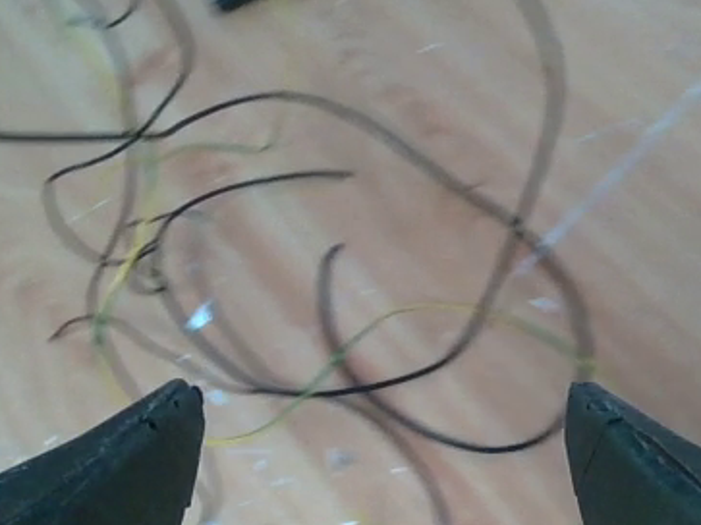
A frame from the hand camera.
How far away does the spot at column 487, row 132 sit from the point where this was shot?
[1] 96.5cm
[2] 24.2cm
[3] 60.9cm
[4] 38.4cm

4

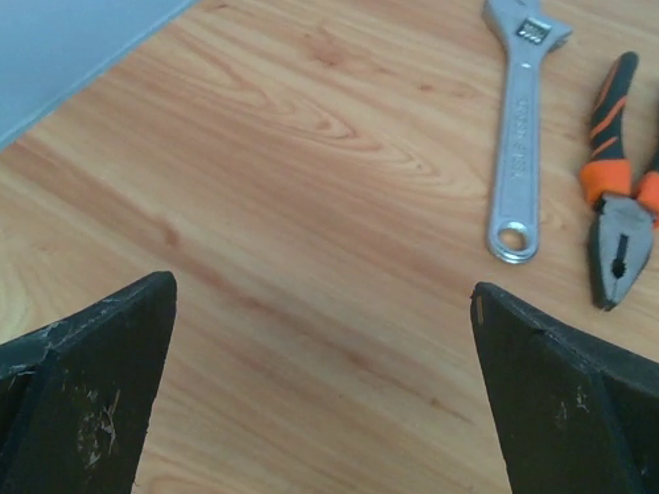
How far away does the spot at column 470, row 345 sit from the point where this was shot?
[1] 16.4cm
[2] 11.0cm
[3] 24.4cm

3

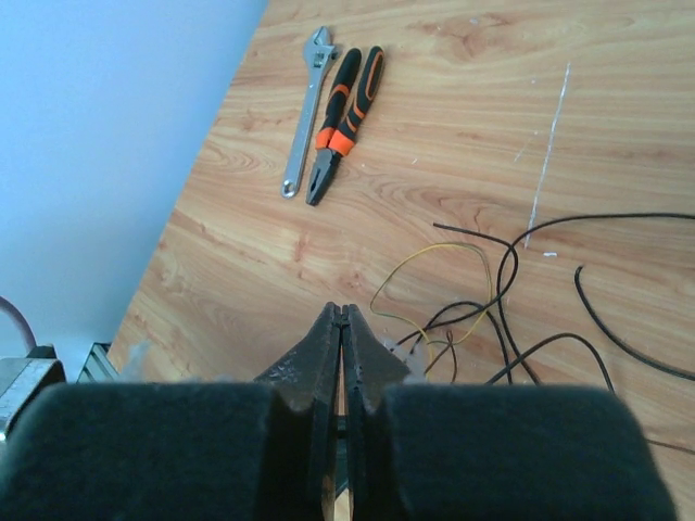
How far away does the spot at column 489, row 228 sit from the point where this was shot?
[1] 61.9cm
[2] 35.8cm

2

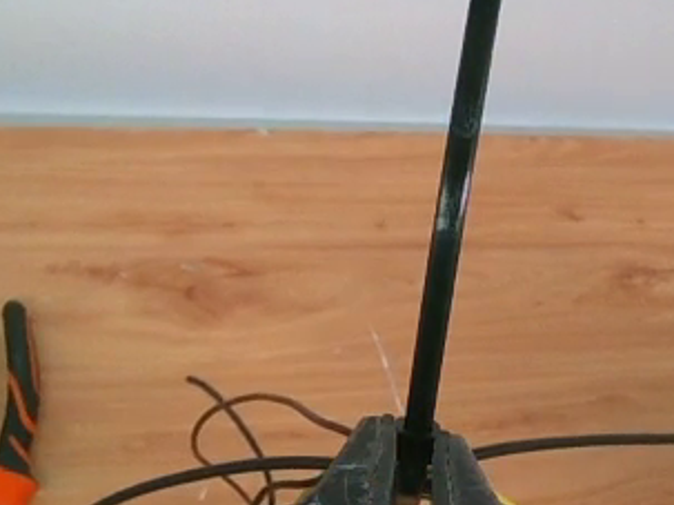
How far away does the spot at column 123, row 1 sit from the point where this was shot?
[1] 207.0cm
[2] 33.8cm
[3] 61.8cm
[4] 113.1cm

3

